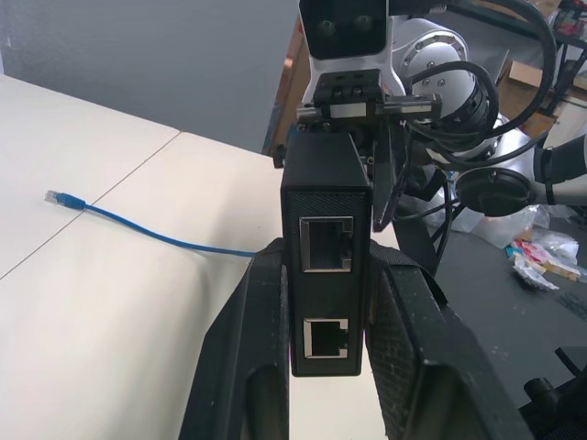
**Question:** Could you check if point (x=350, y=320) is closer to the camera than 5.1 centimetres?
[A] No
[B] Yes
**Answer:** A

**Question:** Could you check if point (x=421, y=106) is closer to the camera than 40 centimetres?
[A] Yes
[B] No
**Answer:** A

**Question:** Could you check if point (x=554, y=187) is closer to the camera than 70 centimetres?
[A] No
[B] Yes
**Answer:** B

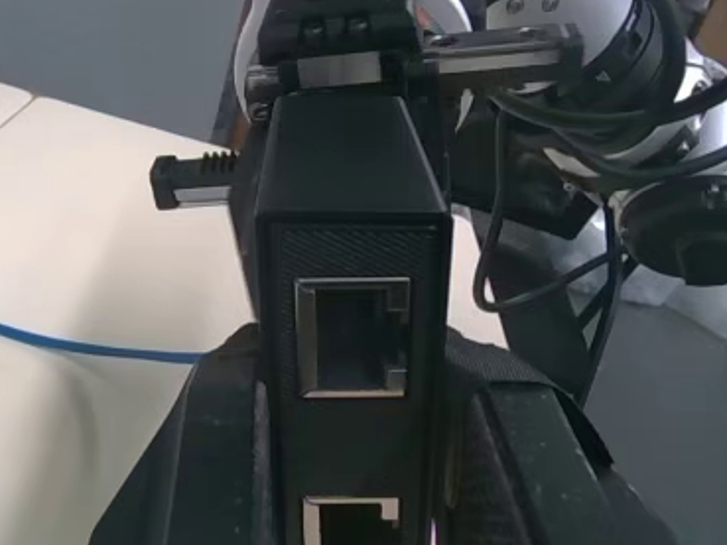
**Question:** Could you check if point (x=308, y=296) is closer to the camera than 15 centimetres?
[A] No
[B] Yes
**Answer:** B

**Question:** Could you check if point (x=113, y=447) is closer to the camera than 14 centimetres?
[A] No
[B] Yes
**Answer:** A

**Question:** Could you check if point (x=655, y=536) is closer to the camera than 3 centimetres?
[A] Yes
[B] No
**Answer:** B

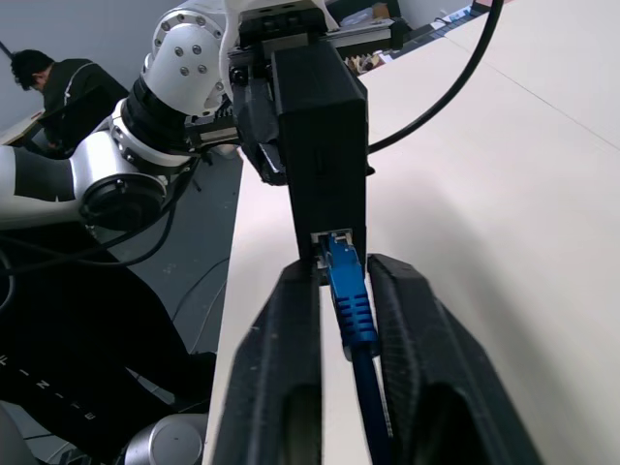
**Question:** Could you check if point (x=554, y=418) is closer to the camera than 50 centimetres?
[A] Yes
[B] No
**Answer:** A

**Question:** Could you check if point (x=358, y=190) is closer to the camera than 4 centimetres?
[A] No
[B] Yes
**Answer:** A

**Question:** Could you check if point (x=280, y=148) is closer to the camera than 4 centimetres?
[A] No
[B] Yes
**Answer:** A

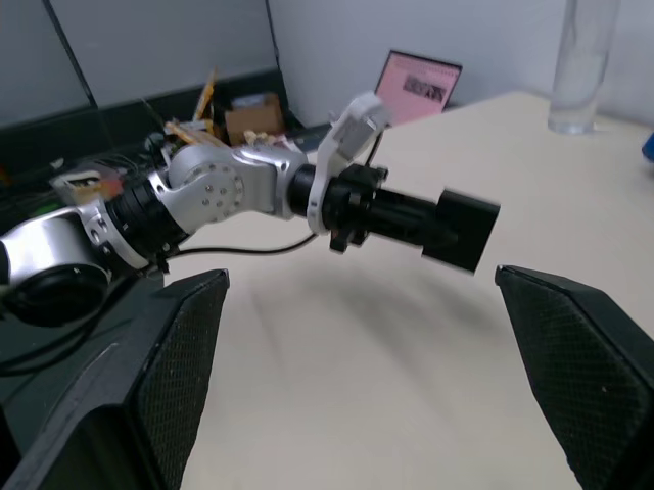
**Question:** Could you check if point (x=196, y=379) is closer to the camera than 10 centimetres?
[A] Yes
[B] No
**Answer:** A

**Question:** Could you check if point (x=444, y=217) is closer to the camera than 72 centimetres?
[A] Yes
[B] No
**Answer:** A

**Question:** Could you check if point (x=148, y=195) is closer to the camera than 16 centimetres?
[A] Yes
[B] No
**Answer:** B

